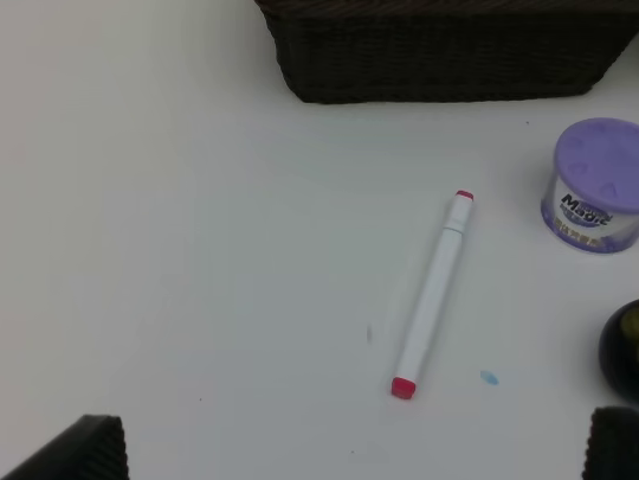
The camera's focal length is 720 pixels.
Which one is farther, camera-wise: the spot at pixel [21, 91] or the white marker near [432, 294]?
The spot at pixel [21, 91] is further.
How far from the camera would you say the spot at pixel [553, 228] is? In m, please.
Close to 0.597 m.
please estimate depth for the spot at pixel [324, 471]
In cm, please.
Depth: 47.2 cm.
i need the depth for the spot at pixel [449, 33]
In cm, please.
Estimated at 59.4 cm.
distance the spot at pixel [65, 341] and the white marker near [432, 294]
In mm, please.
Best guess: 272 mm.
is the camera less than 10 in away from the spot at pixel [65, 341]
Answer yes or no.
No
